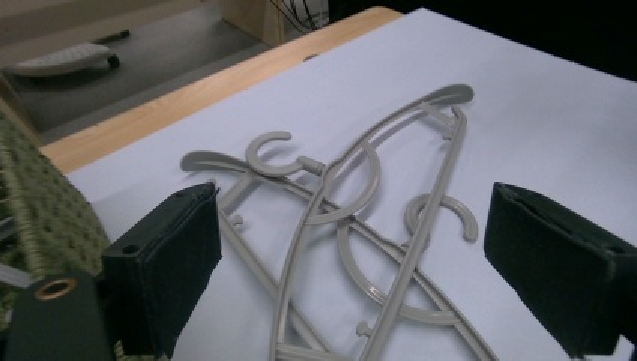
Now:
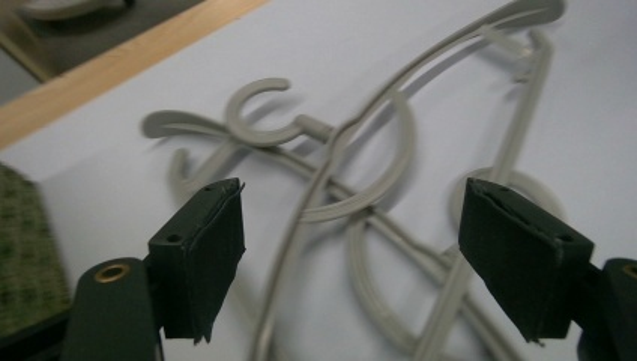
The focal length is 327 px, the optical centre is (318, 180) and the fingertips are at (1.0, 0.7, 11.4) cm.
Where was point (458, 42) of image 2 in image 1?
[407, 112]
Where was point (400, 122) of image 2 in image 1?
[370, 162]
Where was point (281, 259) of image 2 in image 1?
[294, 250]
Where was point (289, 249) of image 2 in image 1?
[298, 245]
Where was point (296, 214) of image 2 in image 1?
[302, 221]
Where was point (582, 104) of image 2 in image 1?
[486, 154]
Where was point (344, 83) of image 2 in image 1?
[329, 137]
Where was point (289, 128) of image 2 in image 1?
[293, 165]
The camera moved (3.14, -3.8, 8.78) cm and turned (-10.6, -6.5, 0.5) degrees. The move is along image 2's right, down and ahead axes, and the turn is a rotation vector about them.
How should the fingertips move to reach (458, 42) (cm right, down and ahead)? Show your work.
Same point in image 1: (407, 112)
Lens distortion: small
Without the rotation = (407, 112) rotated by (10.6, 6.5, -0.5) degrees = (454, 40)
Parallax in x = 454 - 458 = -4 px, too small to triangulate
Estimated depth: about 26.9 cm
Right of the camera = (x - centre x) * depth / focal length = (458 - 318) * 26.9 / 327 = 11.5 cm
Down from the camera = (y - centre y) * depth / focal length = (42 - 180) * 26.9 / 327 = -11.4 cm
From the fingertips = (right, down, depth) - fingertips = (11.5, -11.4, 26.9) - (1.0, 0.7, 11.4) = (10.5, -12.1, 15.5) cm
Would the fingertips close on that exact spot? no
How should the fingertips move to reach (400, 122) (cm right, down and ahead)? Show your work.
Same point in image 1: (370, 162)
Lens distortion: small
Without the rotation = (370, 162) rotated by (10.6, 6.5, -0.5) degrees = (411, 98)
Parallax in y = 98 - 122 = -24 px
Pixels from centre = 98 - 180 = -82 px
Depth = (focal length * move down - pixels from centre * move ahead) / parallax = (327 * (-3.8) - (-82) * 8.78) / (-24) = (-1242.6 - (-719.96)) / (-24) = -522.64 / (-24) = 21.8 cm
Right of the camera = (x - centre x) * depth / focal length = (400 - 318) * 21.8 / 327 = 5.5 cm
Down from the camera = (y - centre y) * depth / focal length = (122 - 180) * 21.8 / 327 = -3.9 cm
From the fingertips = (right, down, depth) - fingertips = (5.5, -3.9, 21.8) - (1.0, 0.7, 11.4) = (4.5, -4.6, 10.4) cm
Would the fingertips close on that exact spot? no
